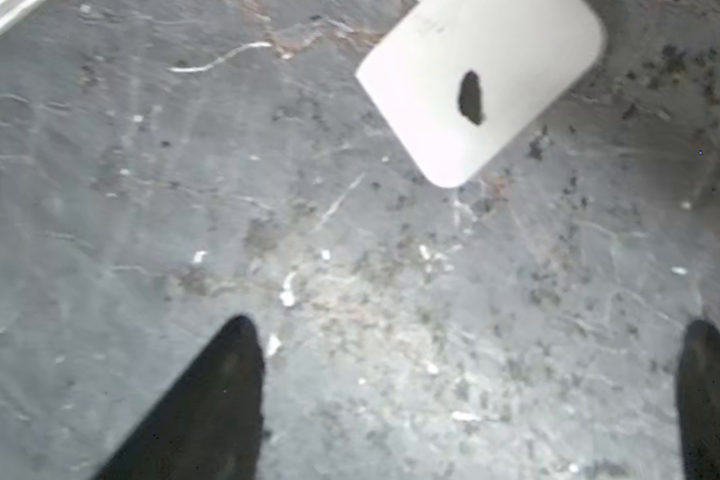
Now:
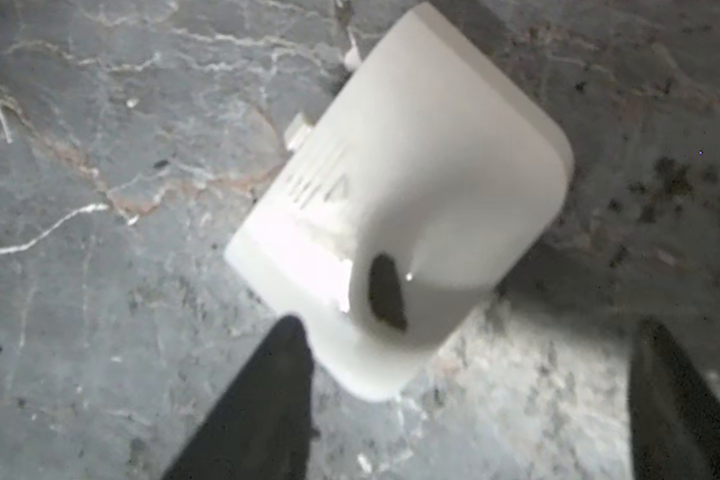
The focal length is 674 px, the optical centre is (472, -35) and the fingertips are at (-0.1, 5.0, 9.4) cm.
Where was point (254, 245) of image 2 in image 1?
[383, 60]
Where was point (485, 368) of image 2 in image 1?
[523, 185]
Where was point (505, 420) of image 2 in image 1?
[533, 226]
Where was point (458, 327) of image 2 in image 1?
[510, 148]
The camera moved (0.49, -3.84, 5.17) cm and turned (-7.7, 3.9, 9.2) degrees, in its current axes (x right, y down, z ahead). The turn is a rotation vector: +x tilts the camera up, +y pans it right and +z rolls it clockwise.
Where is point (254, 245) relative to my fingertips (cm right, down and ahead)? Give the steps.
In image 1: (383, 60)
Lens distortion: small
Corrected for the turn = (383, 60) rotated by (7.7, -3.9, -9.2) degrees = (346, -14)
Parallax in y = -14 − 245 = -259 px
Pixels from centre = -14 − (-35) = 21 px
Depth = (focal length × move down − pixels from centre × move ahead) ÷ parallax = (674 × (-3.84) − 21 × 5.17) ÷ (-259) = (-2588.16 − 108.57) ÷ (-259) = -2696.73 ÷ (-259) = 10.4 cm
Right of the camera ≈ -3.3 cm
Down from the camera ≈ 4.0 cm
Offset = (right, down, depth) − fingertips = (-3.3, 4.0, 10.4) − (-0.1, 5.0, 9.4) = (-3.2, -1.0, 1.0) cm
Between the fingers? maybe
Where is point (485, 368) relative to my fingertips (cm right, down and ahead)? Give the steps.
In image 1: (523, 185)
Lens distortion: small
Corrected for the turn = (523, 185) rotated by (7.7, -3.9, -9.2) degrees = (502, 81)
Parallax in y = 81 − 368 = -287 px
Pixels from centre = 81 − (-35) = 116 px
Depth = (focal length × move down − pixels from centre × move ahead) ÷ parallax = (674 × (-3.84) − 116 × 5.17) ÷ (-287) = (-2588.16 − 599.72) ÷ (-287) = -3187.88 ÷ (-287) = 11.1 cm
Right of the camera ≈ 0.2 cm
Down from the camera ≈ 6.2 cm
Offset = (right, down, depth) − fingertips = (0.2, 6.2, 11.1) − (-0.1, 5.0, 9.4) = (0.3, 1.2, 1.7) cm
Between the fingers? no
